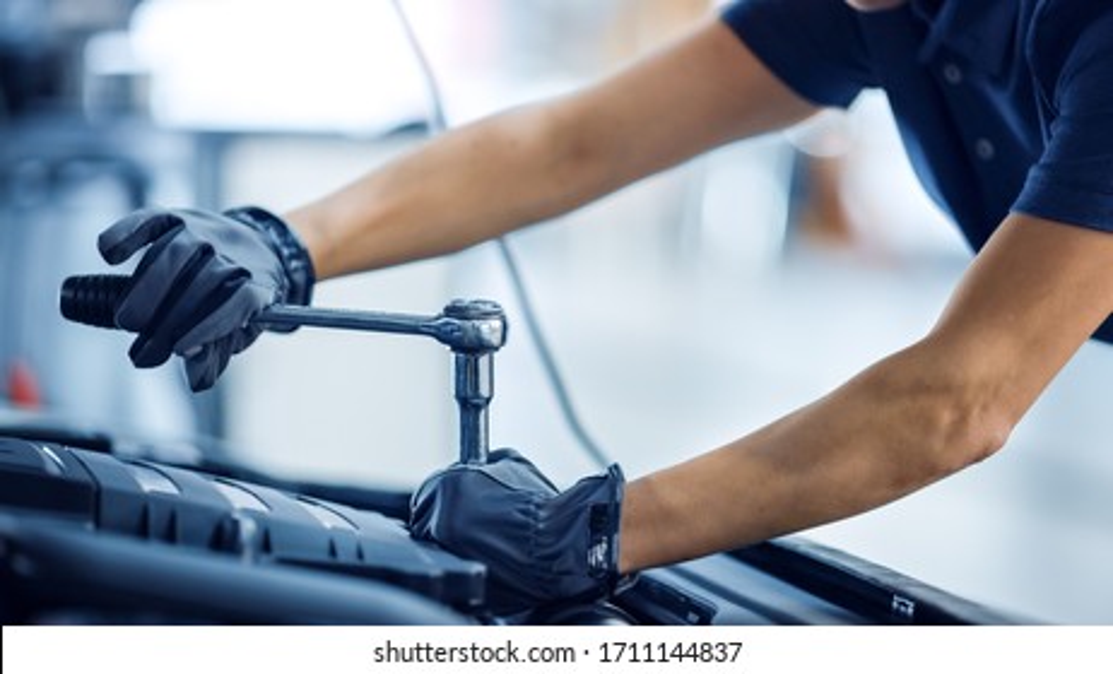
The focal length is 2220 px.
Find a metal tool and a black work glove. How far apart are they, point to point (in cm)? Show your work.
Metal tool: at (446, 328), depth ~ 127.3 cm
Black work glove: at (526, 530), depth ~ 129.3 cm
Gap in the image plane ~ 12.6 cm
Depth gap = 129.3 - 127.3 = 2.0 cm
Straight-line distance = sqrt(gap in the image plane**2 + depth gap**2) = sqrt(12.6**2 + 2.0**2) = 12.8 cm
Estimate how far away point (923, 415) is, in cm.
131.9
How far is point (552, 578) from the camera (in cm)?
127.3
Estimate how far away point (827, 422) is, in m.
1.330
